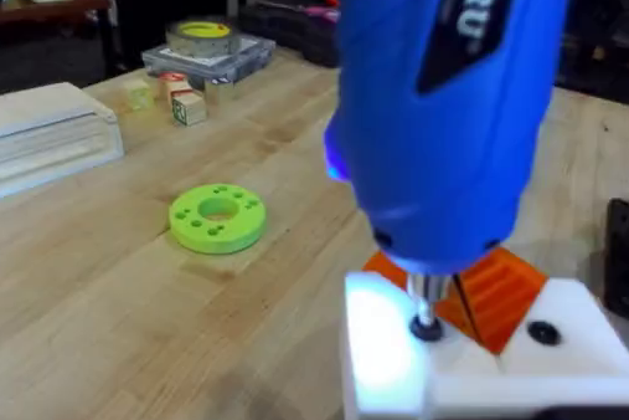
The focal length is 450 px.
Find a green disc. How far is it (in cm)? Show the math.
Location: (216, 213)
Endpoints: (169, 219), (264, 219)
Apparent span = 264 − 169 = 95 px
Physical span ≈ 8.6 cm
Distance = focal length × physical span / apparent span = 450 × 8.6 / 95 = 40.7 cm
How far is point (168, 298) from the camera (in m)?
0.359
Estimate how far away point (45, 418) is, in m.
0.277
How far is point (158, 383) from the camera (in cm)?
30.2
